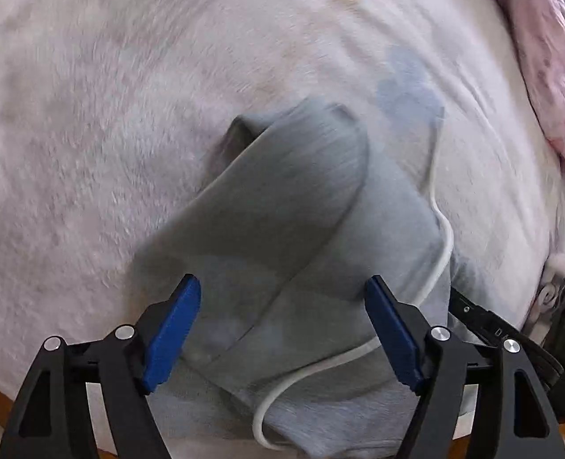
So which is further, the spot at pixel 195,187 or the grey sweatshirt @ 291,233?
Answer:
The spot at pixel 195,187
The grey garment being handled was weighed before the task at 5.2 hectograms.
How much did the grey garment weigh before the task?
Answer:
5.2 hectograms
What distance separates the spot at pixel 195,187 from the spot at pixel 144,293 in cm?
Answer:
About 7.3 cm
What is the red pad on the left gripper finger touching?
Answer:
The pad is blue, not red.
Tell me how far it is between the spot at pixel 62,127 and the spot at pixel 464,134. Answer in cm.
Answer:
About 37.3 cm
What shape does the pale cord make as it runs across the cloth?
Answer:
It makes a loose, winding S-like curve.
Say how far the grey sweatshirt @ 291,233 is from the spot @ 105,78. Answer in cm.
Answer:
About 15.0 cm
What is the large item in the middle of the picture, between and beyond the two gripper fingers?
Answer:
A crumpled grey fabric garment
